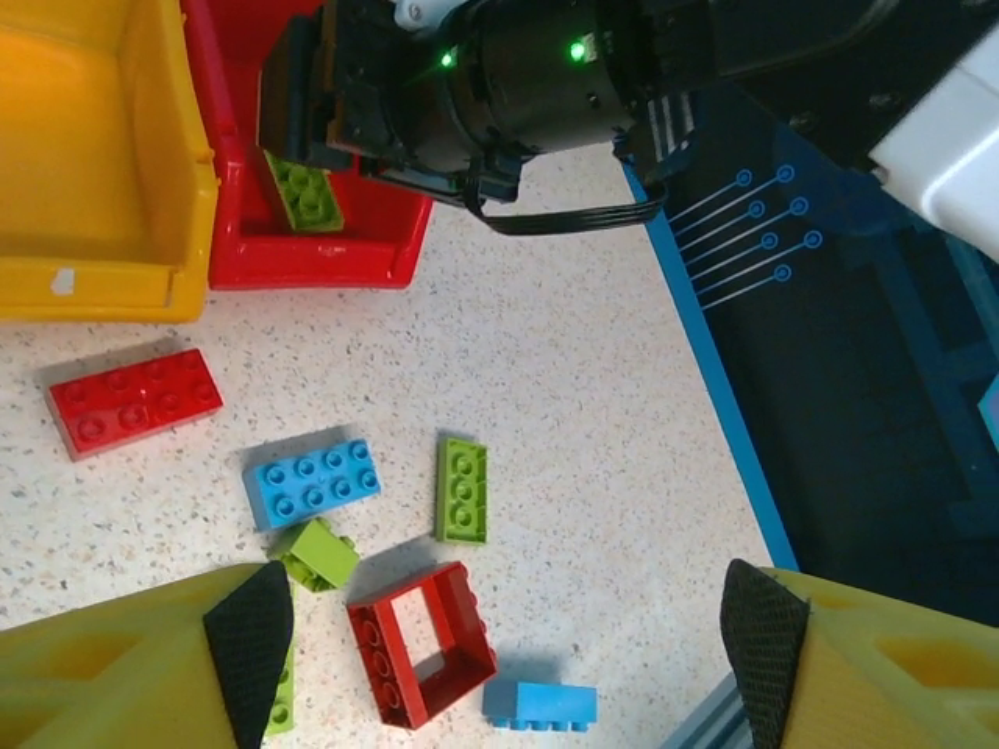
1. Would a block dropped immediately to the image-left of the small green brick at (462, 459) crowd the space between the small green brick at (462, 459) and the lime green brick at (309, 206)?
yes
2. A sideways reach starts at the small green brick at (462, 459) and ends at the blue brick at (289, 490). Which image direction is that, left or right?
left
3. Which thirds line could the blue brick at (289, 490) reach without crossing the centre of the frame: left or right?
left
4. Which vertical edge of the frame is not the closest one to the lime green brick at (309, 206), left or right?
right
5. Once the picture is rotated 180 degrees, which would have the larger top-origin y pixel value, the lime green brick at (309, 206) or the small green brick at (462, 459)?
the lime green brick
